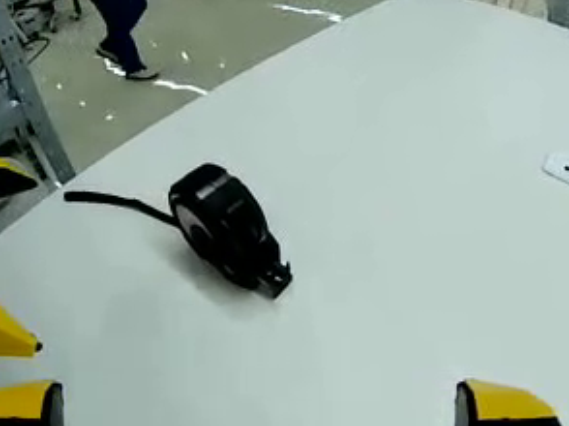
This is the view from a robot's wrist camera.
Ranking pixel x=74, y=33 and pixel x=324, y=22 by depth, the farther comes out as pixel x=74, y=33.
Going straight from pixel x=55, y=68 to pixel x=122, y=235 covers 323 centimeters.
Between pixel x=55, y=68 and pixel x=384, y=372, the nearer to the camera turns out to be pixel x=384, y=372.
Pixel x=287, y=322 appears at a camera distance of 31 centimeters.
